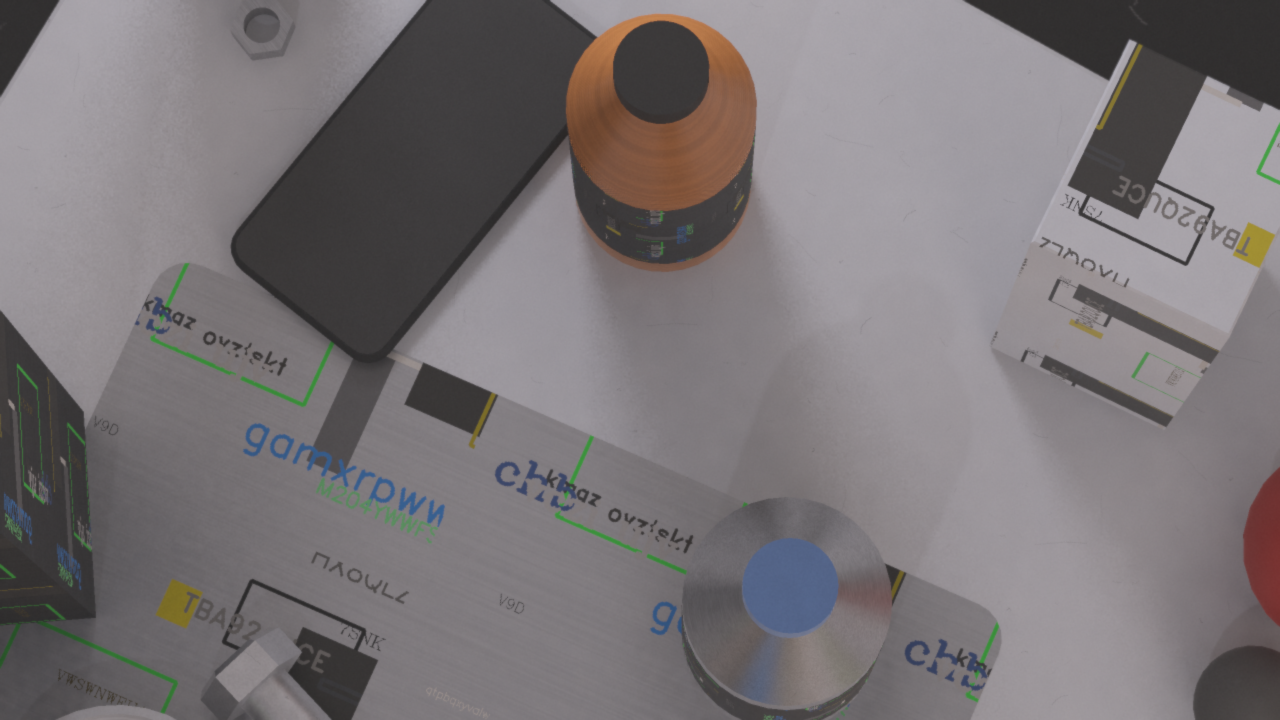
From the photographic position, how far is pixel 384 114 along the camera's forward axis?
1560mm

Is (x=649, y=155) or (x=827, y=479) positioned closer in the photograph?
(x=649, y=155)

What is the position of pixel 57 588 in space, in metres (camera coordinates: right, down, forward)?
(-0.189, 0.074, 1.454)

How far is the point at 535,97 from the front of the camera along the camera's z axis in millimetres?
1560

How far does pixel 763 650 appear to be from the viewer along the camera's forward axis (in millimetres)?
1422

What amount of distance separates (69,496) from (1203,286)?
1.273 ft

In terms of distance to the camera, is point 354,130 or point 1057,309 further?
point 354,130

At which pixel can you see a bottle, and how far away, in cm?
[784, 611], 140.0 cm

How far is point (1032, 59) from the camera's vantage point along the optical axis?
157.0 cm

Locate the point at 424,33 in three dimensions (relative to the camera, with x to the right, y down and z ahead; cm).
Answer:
(-7.5, -11.4, 156.5)

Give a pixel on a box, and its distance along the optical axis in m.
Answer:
[1149, 239], 1.370 m

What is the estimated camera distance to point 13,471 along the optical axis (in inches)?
53.48

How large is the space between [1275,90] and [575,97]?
93.3 centimetres

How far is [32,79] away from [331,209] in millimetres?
117

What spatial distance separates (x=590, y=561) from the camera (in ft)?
5.056

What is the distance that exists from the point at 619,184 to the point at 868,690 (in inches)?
8.37

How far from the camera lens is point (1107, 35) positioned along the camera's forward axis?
7.569ft

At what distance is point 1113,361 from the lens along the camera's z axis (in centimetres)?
147.9
